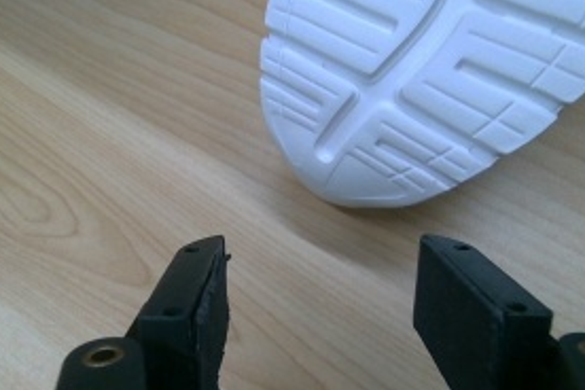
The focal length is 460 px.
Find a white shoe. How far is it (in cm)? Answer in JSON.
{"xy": [422, 73], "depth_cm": 13.2}
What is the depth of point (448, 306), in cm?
8.9
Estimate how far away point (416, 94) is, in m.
0.13
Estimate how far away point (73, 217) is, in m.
0.18
